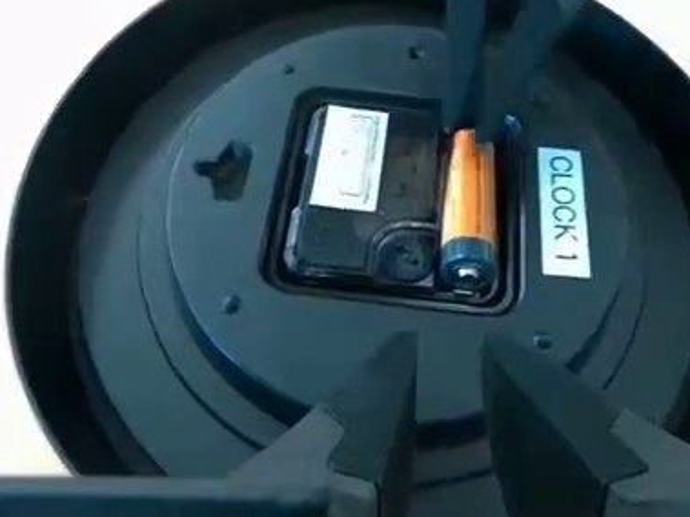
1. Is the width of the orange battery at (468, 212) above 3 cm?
No.
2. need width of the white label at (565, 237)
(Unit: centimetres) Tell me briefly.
I'd estimate 1.3 cm.
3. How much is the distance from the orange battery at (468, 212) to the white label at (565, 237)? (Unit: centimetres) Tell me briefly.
I'd say 2.8 cm.
